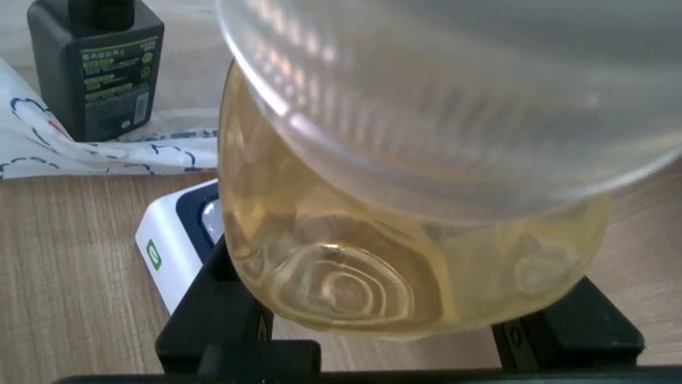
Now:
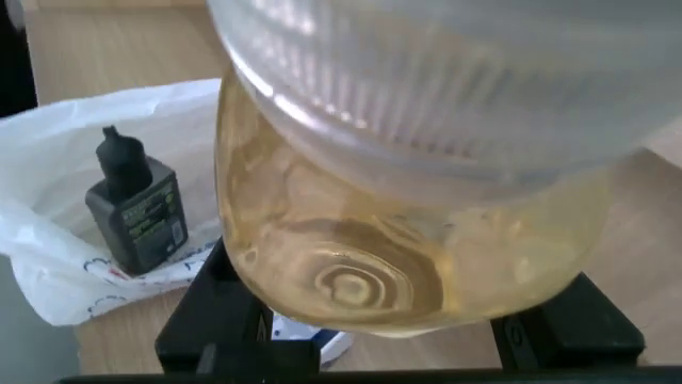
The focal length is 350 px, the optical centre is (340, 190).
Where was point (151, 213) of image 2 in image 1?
[120, 67]
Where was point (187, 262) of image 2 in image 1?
[153, 145]
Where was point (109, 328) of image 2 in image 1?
[24, 198]
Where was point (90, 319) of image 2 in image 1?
[0, 181]
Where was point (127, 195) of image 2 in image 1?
[95, 28]
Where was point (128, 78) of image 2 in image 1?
out of view
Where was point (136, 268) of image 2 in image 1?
[78, 134]
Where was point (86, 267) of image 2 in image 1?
[15, 105]
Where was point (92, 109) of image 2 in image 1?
out of view
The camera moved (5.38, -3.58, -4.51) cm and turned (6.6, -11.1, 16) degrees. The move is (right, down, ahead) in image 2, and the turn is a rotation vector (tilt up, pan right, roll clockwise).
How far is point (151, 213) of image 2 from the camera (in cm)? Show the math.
In image 1: (120, 67)
Lens distortion: small
Without the rotation = (120, 67) rotated by (-6.6, 11.1, -16) degrees = (192, 168)
Shift in y = 168 - 213 = -45 px
Pixels from centre = 168 - 190 = -22 px
Depth = (focal length * move down - pixels from centre * move ahead) / shift = (350 * (-3.58) - (-22) * (-4.51)) / (-45) = (-1253 - 99.22) / (-45) = -1352.22 / (-45) = 30.0 cm
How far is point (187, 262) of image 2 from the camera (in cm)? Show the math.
In image 1: (153, 145)
Lens distortion: small
Without the rotation = (153, 145) rotated by (-6.6, 11.1, -16) degrees = (233, 227)
Shift in x = 233 - 187 = 46 px
Pixels from centre = 233 - 340 = -107 px
Depth = (focal length * move right - pixels from centre * move ahead) / shift = (350 * 5.38 - (-107) * (-4.51)) / 46 = (1883 - 482.57) / 46 = 1400.43 / 46 = 30.4 cm
